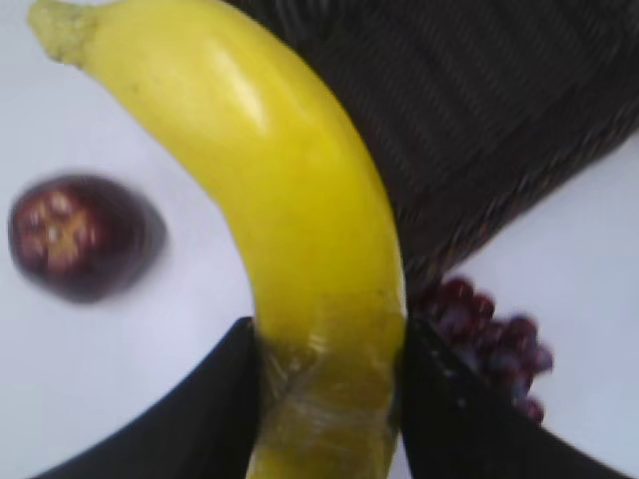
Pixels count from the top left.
[INFO] the surface at [378, 355] distance from viewpoint: 9.8 cm
[INFO] depth to the banana at [290, 169]: 9.1 cm
[INFO] dist the surface at [399, 359] to the banana at [290, 169]: 4.7 cm
[INFO] the surface at [8, 270] depth: 31.9 cm
[INFO] farthest of the surface at [464, 280] and the surface at [131, 50]: the surface at [464, 280]
